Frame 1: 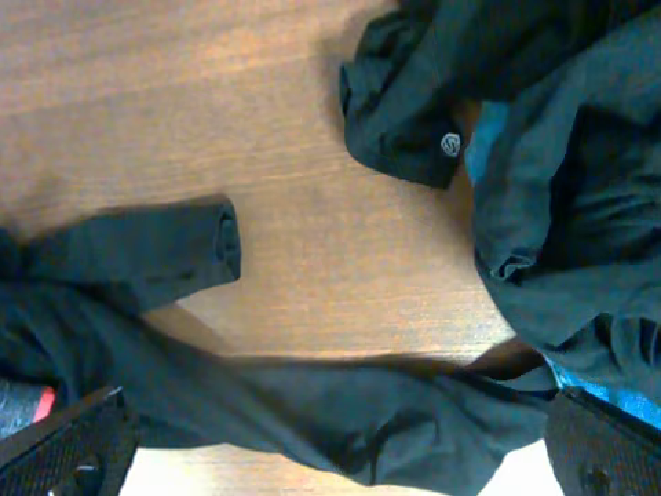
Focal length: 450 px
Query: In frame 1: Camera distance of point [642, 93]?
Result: ~9.5 inches
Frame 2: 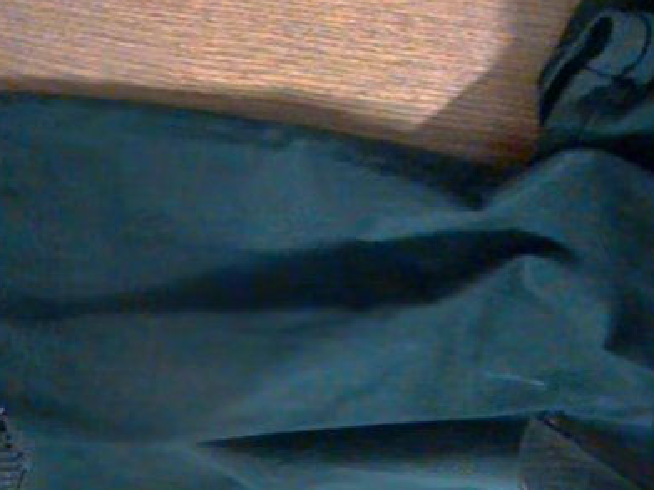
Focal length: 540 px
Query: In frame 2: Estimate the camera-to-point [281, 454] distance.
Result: ~11.4 inches
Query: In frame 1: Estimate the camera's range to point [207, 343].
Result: ~15.7 inches
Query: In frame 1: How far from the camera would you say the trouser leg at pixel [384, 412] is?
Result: ~14.3 inches
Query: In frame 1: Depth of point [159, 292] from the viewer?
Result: ~15.3 inches
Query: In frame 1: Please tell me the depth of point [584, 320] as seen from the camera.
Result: ~9.5 inches
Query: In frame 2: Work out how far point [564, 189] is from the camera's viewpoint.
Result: ~9.7 inches
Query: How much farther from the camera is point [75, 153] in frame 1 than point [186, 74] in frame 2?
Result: 5.8 inches
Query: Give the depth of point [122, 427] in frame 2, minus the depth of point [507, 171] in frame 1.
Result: 1.7 inches
